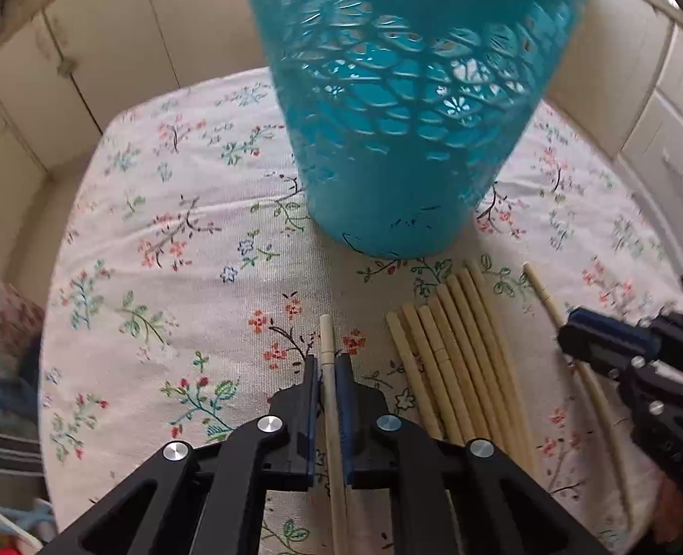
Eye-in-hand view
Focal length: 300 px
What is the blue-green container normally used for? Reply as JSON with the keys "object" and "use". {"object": "blue-green container", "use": "holding or storing things"}
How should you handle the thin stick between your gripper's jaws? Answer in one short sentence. Grip it gently and avoid bending it, since a thin stick could snap.
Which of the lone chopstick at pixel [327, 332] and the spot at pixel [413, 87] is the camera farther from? the lone chopstick at pixel [327, 332]
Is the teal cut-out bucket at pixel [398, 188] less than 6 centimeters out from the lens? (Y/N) N
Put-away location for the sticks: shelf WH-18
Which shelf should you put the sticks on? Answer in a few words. Shelf WH-18
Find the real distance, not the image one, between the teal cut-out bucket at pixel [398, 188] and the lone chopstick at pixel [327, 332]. 6.8 centimeters
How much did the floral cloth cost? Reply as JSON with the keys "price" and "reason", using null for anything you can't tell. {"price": null, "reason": "I can't tell the cost of the cloth from a photo"}
